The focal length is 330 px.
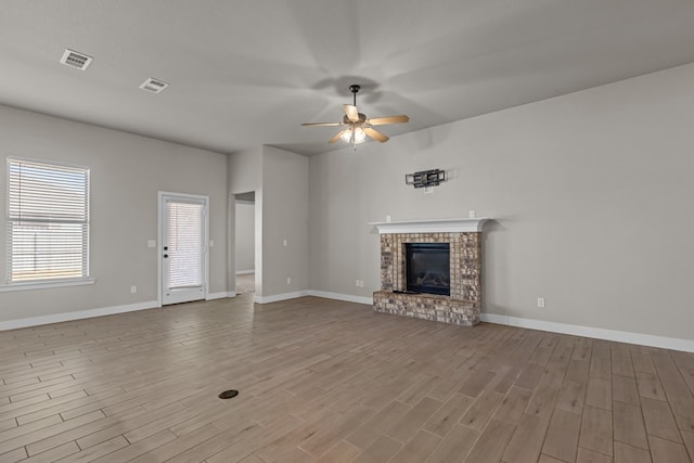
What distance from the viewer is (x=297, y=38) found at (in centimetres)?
302

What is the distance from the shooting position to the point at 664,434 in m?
2.08

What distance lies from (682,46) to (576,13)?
1.49 m

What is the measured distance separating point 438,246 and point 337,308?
2063mm

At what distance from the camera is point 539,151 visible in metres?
4.46

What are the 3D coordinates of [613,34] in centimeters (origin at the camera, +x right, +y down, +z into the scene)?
(243, -180, 300)

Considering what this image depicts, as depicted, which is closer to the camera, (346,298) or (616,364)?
(616,364)

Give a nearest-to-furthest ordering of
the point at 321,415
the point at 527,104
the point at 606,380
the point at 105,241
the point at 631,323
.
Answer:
1. the point at 321,415
2. the point at 606,380
3. the point at 631,323
4. the point at 527,104
5. the point at 105,241

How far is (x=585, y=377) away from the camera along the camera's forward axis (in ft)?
9.53

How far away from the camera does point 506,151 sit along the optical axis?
4.74m

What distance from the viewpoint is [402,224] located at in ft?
18.1

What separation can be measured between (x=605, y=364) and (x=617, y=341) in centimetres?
95

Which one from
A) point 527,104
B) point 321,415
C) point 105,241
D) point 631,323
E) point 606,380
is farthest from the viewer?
point 105,241

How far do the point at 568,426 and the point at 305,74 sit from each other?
3.90m

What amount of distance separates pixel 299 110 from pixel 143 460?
4179mm

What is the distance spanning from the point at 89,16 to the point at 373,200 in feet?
15.0

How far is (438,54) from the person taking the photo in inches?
130

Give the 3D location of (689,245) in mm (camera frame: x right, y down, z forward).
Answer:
(3676, 151, 3539)

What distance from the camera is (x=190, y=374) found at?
3.04 m

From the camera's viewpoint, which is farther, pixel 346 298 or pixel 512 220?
pixel 346 298

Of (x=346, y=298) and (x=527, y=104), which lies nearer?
(x=527, y=104)

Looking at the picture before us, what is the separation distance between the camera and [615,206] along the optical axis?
393 cm

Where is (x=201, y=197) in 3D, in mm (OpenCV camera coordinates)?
(-2968, -684, 6703)
